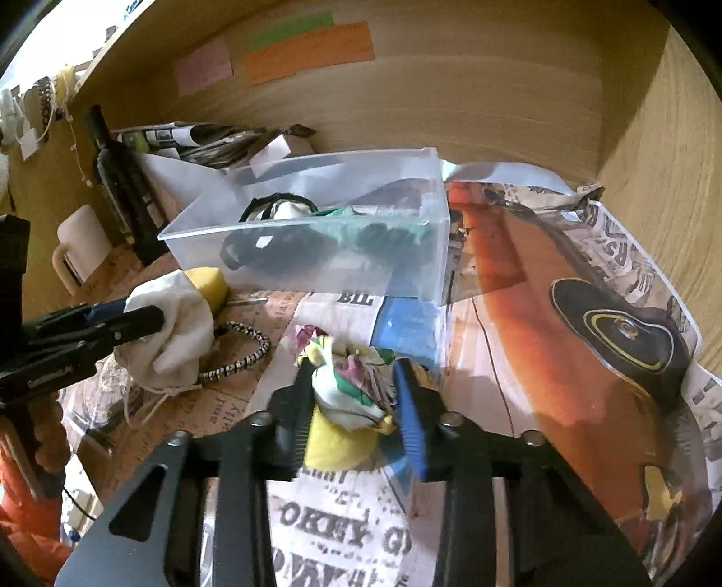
Tell me the distance between the camera and the surface at <186, 253>. (in centimeters)
22.5 cm

dist the surface at <539, 184> to the surface at <488, 372>? (in centimeters)
30.9 cm

Guess how far the surface at <229, 310> is from the lens. (in centimeters)
23.1 cm

Give me the range from the camera to the surface at <488, 191>. (in centimeters)
34.6 cm

is the surface at <488, 372> behind the surface at <539, 184> depth-wise
True or false?
false

What's the camera depth reading for the surface at <374, 370>? (in centimeters)
11.1 cm

